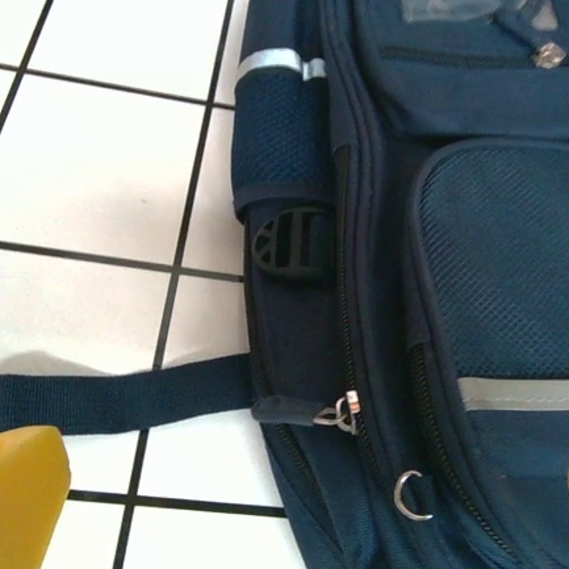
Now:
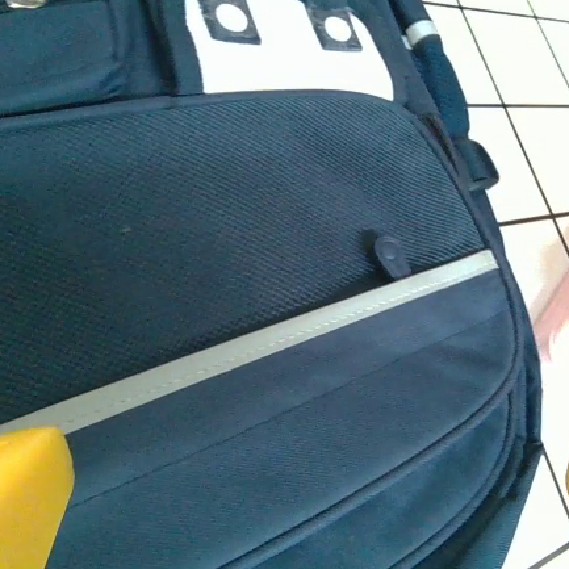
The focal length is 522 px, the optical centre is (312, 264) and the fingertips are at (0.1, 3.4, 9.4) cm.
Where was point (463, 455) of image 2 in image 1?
out of view
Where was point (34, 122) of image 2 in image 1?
[563, 148]
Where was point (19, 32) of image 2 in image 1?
[543, 83]
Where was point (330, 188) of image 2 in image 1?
out of view
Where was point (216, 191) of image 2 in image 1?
out of view
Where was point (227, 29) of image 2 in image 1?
out of view
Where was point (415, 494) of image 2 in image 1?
out of view
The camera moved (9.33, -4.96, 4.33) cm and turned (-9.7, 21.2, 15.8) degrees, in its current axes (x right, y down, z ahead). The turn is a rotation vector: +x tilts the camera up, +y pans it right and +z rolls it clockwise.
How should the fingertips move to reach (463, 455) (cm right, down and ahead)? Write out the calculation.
Match in image 1: out of view, so can't triangulate
Estimated depth: about 20.4 cm
Right of the camera = (x - centre x) * depth / focal length = (463 - 312) * 20.4 / 522 = 5.9 cm
Down from the camera = (y - centre y) * depth / focal length = (455 - 264) * 20.4 / 522 = 7.5 cm
From the fingertips = (right, down, depth) - fingertips = (5.9, 7.5, 20.4) - (0.1, 3.4, 9.4) = (5.8, 4.1, 11.0) cm
Is that point where the fingertips would close? no
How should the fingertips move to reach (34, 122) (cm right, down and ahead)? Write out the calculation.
Match in image 1: (563, 148)
Lens distortion: small
Corrected for the turn = (563, 148) rotated by (9.7, -21.2, -15.8) degrees = (312, 28)
Disparity in x = 312 - 34 = 278 px
Pixels from centre = 312 - 312 = 0 px
Depth = (focal length * move right - pixels from centre * move ahead) / disparity = (522 * 9.33 - 0 * 4.33) / 278 = (4870.26 - 0) / 278 = 4870.26 / 278 = 17.5 cm
Right of the camera = (x - centre x) * depth / focal length = (34 - 312) * 17.5 / 522 = -9.3 cm
Down from the camera = (y - centre y) * depth / focal length = (122 - 264) * 17.5 / 522 = -4.8 cm
From the fingertips = (right, down, depth) - fingertips = (-9.3, -4.8, 17.5) - (0.1, 3.4, 9.4) = (-9.4, -8.2, 8.1) cm
Is that point where the fingertips would close? no
